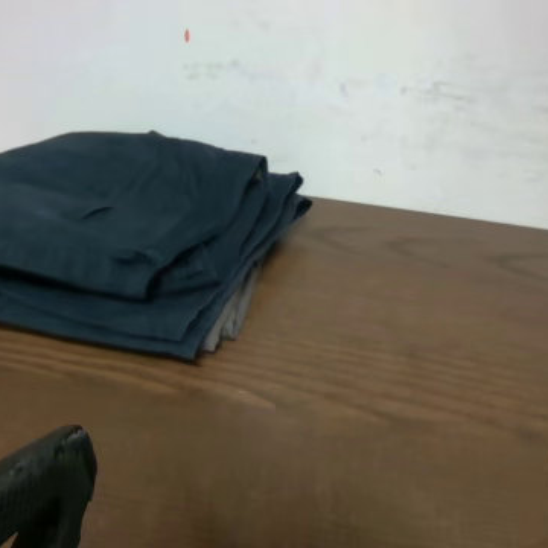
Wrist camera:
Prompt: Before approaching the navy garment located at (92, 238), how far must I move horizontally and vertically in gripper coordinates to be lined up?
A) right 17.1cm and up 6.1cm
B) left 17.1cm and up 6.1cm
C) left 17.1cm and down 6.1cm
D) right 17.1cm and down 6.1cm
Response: C

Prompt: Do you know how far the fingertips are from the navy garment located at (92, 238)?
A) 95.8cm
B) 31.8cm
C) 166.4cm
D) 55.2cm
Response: B

